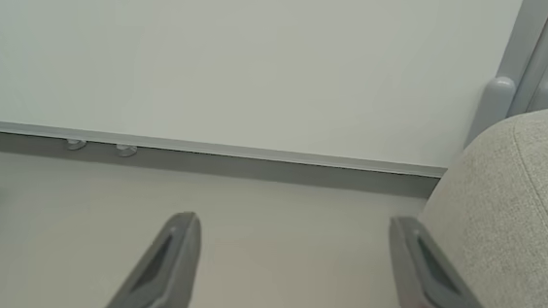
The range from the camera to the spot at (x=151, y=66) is 27.0 in.
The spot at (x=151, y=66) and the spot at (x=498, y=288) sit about 21.5 in from each other.
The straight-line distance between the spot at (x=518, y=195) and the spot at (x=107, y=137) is 24.7 in.
